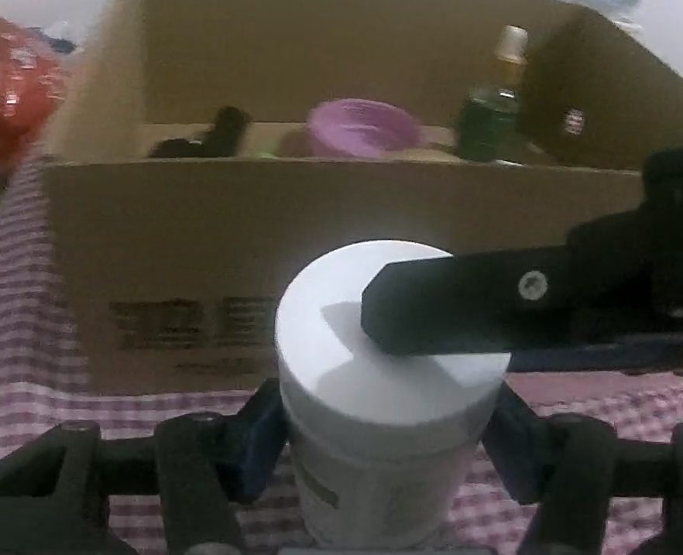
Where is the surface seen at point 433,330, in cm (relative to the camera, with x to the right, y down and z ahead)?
(1.5, 0.9, 9.6)

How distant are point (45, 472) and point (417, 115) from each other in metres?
0.359

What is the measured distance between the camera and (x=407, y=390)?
0.340 ft

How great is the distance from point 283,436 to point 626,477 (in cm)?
7.1

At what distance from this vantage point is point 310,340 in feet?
0.364

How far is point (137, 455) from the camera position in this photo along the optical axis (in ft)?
0.308

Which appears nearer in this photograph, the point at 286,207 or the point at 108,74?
the point at 286,207

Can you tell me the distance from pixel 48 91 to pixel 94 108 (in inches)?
33.04

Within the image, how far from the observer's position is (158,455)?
0.090 metres

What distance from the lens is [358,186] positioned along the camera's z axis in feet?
0.536

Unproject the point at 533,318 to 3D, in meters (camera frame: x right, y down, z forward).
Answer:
(0.028, 0.006, 0.080)

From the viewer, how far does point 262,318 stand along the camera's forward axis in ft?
0.640

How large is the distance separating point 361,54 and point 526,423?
0.305 meters

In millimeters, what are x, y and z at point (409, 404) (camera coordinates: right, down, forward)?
(12, 23, 102)

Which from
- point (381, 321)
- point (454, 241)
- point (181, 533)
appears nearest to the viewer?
point (181, 533)

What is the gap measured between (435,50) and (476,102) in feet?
0.169

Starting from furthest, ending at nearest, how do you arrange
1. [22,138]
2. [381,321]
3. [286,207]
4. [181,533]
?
1. [22,138]
2. [286,207]
3. [381,321]
4. [181,533]

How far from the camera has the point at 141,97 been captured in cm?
33.2

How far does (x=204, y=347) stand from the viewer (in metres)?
0.201

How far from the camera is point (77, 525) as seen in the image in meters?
0.066

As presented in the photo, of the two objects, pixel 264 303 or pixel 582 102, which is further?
pixel 582 102

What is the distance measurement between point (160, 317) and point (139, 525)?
0.077 metres

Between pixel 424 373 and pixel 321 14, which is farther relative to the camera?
pixel 321 14
